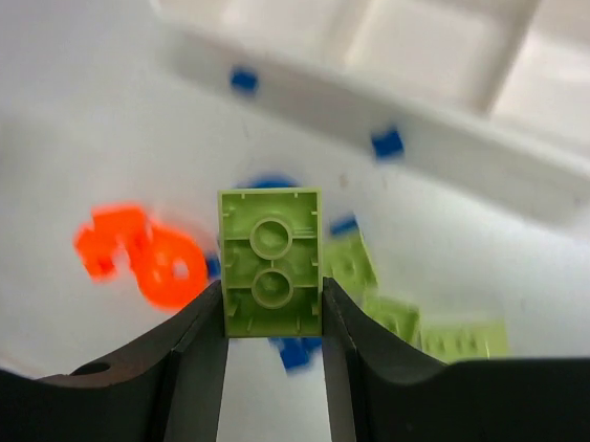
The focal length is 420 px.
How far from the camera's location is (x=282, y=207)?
133mm

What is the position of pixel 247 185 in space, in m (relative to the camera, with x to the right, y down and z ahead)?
(-0.030, -0.022, 0.265)

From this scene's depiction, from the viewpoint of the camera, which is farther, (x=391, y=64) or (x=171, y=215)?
(x=171, y=215)

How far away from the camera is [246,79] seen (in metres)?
0.264

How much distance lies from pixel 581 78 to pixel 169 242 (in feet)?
0.831

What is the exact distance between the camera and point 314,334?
13.2 cm

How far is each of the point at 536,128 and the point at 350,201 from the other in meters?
0.111

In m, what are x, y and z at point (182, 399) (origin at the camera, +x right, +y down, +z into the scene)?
(-0.022, 0.034, 0.078)

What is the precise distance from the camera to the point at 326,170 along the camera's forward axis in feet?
0.841

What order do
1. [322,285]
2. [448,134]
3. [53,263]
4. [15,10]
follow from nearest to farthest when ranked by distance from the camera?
1. [322,285]
2. [448,134]
3. [53,263]
4. [15,10]

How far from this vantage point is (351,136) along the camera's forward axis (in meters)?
0.255

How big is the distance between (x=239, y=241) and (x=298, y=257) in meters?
0.020

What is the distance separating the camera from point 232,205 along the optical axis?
0.438 feet

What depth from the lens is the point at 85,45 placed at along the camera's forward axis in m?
0.296

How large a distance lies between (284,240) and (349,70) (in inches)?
6.34

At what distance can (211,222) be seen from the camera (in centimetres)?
26.8

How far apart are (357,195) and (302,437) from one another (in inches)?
5.97

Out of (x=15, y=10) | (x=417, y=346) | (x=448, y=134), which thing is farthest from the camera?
(x=15, y=10)

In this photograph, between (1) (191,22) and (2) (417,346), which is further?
(1) (191,22)

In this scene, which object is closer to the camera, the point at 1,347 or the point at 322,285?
the point at 322,285

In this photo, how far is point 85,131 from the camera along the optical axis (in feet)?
0.955

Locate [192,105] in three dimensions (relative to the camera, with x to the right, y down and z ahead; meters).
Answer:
(-0.068, -0.077, 0.276)

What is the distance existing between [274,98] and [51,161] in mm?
168
